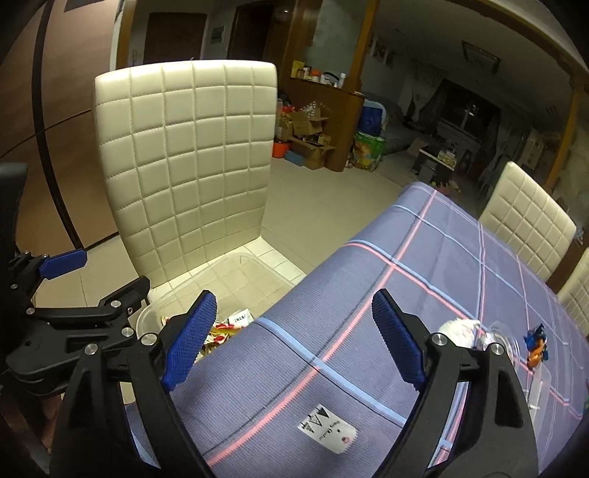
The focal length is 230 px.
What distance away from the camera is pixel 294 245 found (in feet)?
4.569

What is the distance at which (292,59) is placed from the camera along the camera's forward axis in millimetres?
1943

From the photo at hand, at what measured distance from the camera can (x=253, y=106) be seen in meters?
0.420

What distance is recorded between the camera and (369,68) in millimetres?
3001

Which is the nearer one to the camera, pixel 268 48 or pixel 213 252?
pixel 213 252

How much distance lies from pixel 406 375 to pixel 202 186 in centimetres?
48.0

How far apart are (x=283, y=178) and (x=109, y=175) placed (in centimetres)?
177.1

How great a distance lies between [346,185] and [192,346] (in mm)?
2179

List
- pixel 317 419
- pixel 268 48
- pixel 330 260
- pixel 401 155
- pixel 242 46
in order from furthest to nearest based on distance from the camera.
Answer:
pixel 401 155 > pixel 242 46 > pixel 268 48 > pixel 330 260 > pixel 317 419

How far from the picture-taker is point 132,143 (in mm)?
286

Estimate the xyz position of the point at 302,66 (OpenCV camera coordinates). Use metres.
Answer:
(0.089, -1.904, 2.026)

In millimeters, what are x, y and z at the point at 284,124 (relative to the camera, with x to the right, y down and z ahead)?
(-98, -1115, 2085)

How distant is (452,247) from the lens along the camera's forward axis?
329 mm

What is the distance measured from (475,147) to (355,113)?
4419mm

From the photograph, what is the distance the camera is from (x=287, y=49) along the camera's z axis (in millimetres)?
1837

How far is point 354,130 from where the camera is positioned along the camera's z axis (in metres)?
2.069

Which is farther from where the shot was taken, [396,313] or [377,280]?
[377,280]

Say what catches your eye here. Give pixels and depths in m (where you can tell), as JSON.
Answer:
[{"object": "orange-and-blue wrapper", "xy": [536, 344]}, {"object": "white crumpled wad", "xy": [458, 331], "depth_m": 0.173}, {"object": "white label", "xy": [328, 430]}]
